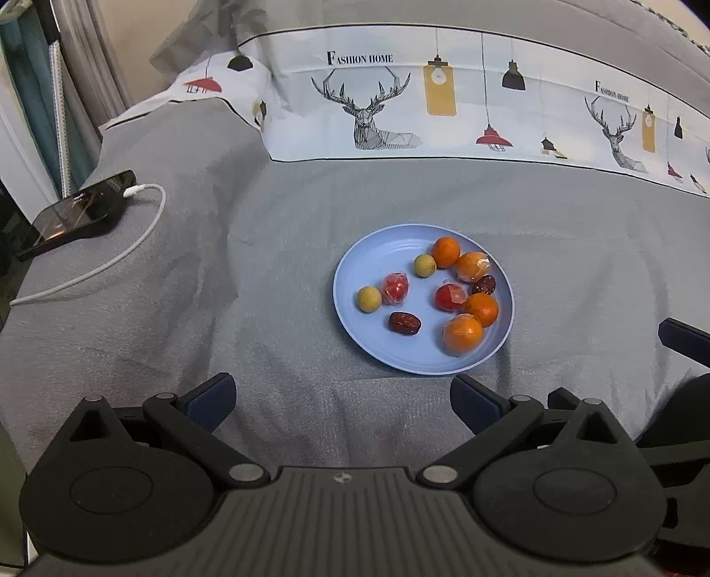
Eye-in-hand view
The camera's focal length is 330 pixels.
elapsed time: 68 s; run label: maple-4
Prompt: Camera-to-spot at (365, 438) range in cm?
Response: Roughly 27.2 centimetres.

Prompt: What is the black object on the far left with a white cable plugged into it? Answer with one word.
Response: Phone

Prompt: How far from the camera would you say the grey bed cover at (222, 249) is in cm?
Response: Roughly 35.7 centimetres.

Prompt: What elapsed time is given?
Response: The elapsed time is 68 s.

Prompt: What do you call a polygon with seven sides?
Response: A heptagon

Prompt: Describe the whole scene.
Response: A round blue plate holding several small orange, red, brown and yellow-green items sits on a grey cloth. Behind it is a white strip printed with animals and hanging lamps. Dark gripper parts fill the bottom of the view, and curtains hang at the upper left.

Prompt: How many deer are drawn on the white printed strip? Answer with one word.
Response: Two

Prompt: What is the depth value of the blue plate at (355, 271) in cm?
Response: Roughly 37.2 centimetres.

